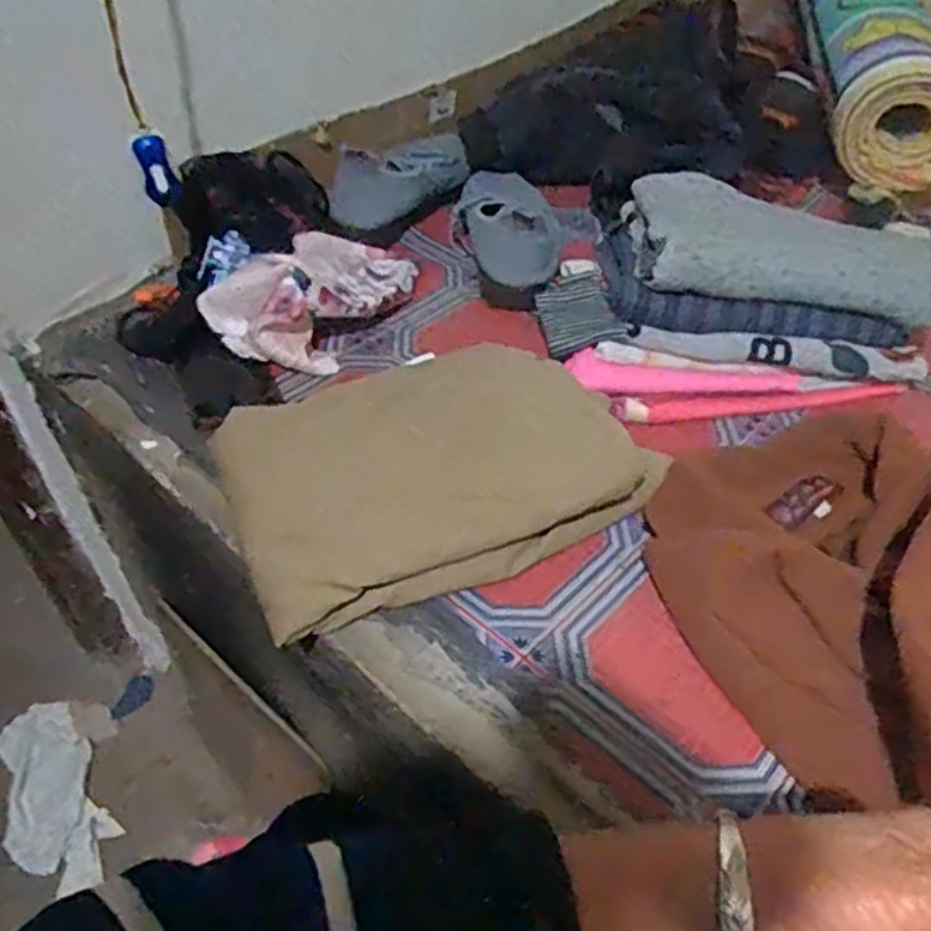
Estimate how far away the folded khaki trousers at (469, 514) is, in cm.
60.7
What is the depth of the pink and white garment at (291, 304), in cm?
77.4
